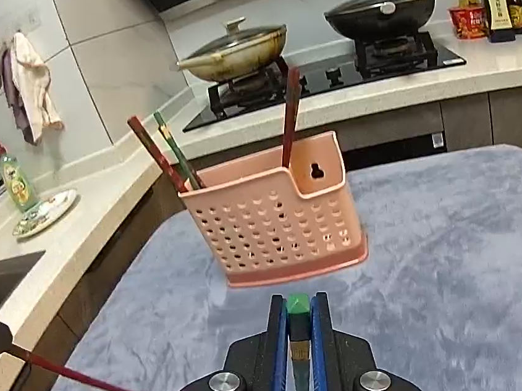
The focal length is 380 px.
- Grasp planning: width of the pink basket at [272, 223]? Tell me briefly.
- Something like 7.1 in.
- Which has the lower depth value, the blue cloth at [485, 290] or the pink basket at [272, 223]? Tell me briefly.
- Should be the blue cloth.
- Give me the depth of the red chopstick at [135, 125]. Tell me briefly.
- 15.2 in.
